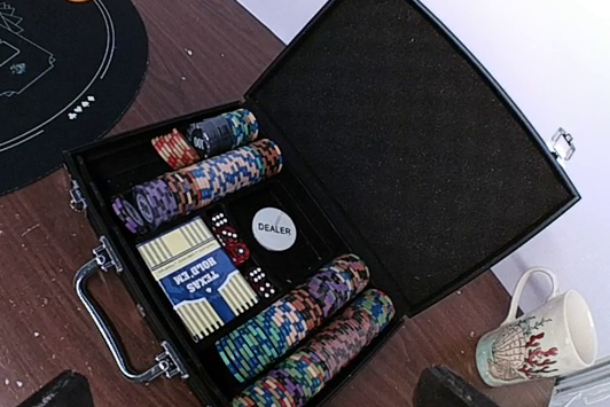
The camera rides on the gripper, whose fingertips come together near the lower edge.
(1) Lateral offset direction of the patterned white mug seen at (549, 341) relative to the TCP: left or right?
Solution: right
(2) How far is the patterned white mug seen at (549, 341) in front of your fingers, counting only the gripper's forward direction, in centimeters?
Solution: 15.4
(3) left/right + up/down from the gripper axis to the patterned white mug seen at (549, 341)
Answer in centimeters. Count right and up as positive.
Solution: 31.8, -18.4
